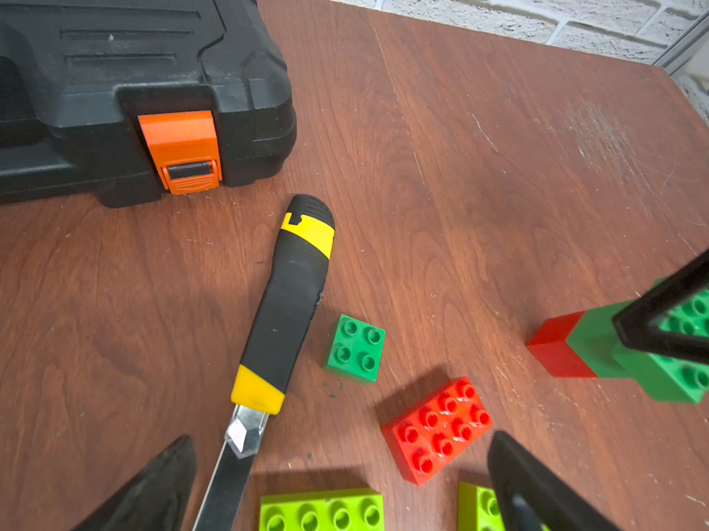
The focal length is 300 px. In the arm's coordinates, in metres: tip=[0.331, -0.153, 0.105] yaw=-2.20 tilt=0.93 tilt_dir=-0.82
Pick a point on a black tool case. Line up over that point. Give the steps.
Black tool case: at (45, 76)
Spot straight below the gripper: (306, 434)
Gap right in the picture ≈ -0.136 m
Gap up in the picture ≈ 0.137 m
Picture right, in the arm's axes = (cos(yaw), sin(yaw)) = (cos(-2.20), sin(-2.20)) = (-0.589, -0.808)
Picture up, in the arm's axes = (-sin(yaw), cos(yaw)) = (0.808, -0.589)
Move = gap right × picture right + gap up × picture up = -0.136 × (-0.589, -0.808) + 0.137 × (0.808, -0.589) = (0.191, 0.029) m
Target = tip + move = (0.331, -0.153) + (0.191, 0.029) = (0.522, -0.124) m
Distance to move = √(0.191² + 0.029²) = 0.193 m
Lined up to begin with (within 0.02 m)? 0.193 ≥ 0.02, so no
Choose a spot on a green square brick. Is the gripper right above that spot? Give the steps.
Green square brick: at (352, 358)
Spot straight below the gripper: (306, 434)
Gap right in the picture ≈ 0.023 m
Gap up in the picture ≈ 0.039 m
Picture right, in the arm's axes = (cos(yaw), sin(yaw)) = (cos(-2.20), sin(-2.20)) = (-0.589, -0.808)
Picture up, in the arm's axes = (-sin(yaw), cos(yaw)) = (0.808, -0.589)
Move = gap right × picture right + gap up × picture up = 0.023 × (-0.589, -0.808) + 0.039 × (0.808, -0.589) = (0.018, -0.042) m
Target = tip + move = (0.331, -0.153) + (0.018, -0.042) = (0.349, -0.195) m
Distance to move = √(0.018² + (-0.042)²) = 0.046 m
Lined up (within 0.02 m)? 0.046 ≥ 0.02, so no
